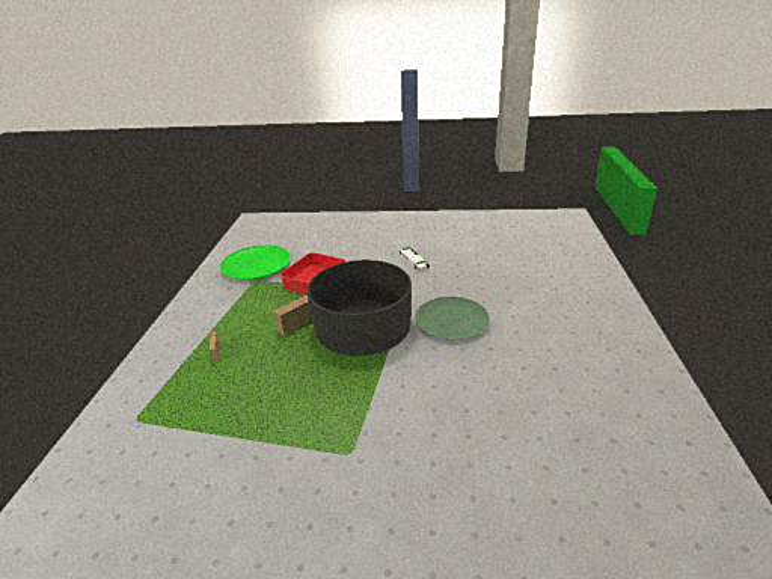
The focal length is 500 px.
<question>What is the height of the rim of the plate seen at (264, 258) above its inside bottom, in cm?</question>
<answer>about 1.0 centimetres</answer>
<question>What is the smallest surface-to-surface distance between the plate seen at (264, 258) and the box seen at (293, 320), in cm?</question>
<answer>about 18.0 centimetres</answer>
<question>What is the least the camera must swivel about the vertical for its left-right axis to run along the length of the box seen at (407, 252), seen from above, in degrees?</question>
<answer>about 67°</answer>
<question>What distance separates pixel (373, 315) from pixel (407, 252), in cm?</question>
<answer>about 37.0 centimetres</answer>
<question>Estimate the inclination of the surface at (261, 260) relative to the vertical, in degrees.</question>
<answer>about 90°</answer>
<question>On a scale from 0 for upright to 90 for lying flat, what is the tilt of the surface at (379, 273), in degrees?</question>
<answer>about 1°</answer>
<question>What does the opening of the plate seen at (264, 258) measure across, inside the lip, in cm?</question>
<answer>about 15.8 centimetres</answer>
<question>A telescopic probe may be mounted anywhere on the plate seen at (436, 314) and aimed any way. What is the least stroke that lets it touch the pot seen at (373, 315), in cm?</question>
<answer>about 0.9 centimetres</answer>
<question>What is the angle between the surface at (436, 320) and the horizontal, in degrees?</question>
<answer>about 0°</answer>
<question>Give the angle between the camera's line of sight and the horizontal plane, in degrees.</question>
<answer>about 32°</answer>
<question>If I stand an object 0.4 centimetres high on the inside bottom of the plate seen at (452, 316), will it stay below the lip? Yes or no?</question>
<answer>yes</answer>
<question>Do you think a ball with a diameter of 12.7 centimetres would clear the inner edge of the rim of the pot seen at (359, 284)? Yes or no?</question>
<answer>yes</answer>
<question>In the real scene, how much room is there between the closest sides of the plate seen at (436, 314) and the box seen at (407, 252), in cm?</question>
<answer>about 12.5 centimetres</answer>
